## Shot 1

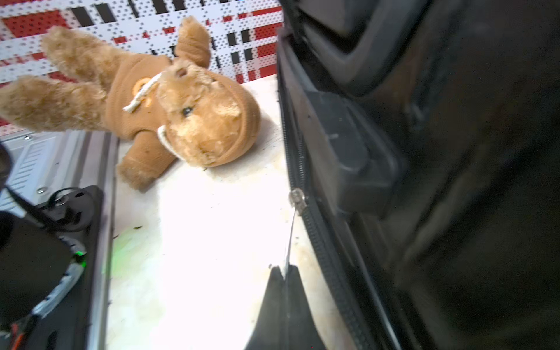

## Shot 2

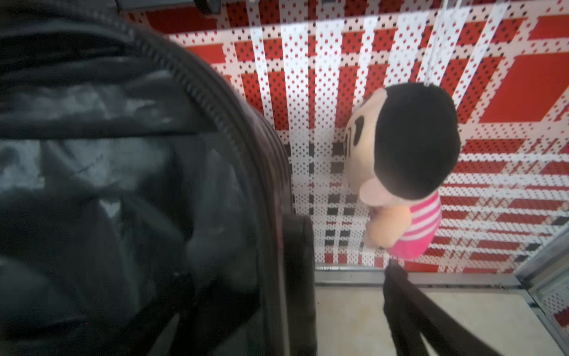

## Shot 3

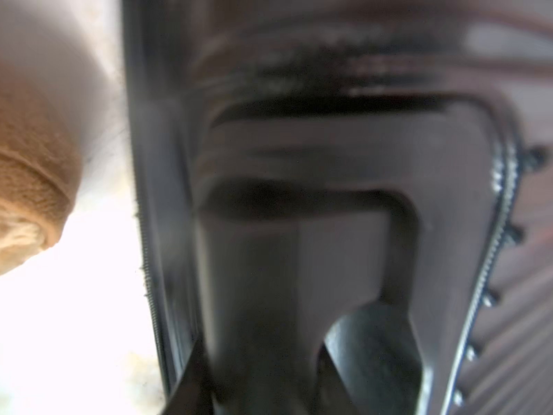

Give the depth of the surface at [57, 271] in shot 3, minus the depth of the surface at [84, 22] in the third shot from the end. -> -158 mm.
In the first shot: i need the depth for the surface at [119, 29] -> 343 mm.
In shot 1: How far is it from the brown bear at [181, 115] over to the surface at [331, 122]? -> 196 mm.
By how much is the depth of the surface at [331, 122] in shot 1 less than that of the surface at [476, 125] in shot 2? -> 178 mm.
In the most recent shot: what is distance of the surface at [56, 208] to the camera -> 103 mm.
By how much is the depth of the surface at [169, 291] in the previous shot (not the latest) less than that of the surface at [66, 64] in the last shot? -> 50 mm.
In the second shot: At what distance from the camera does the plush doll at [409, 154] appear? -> 158 mm.
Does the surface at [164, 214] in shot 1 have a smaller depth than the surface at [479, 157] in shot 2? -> Yes.
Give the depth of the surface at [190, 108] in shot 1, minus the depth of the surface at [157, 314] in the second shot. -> 136 mm.
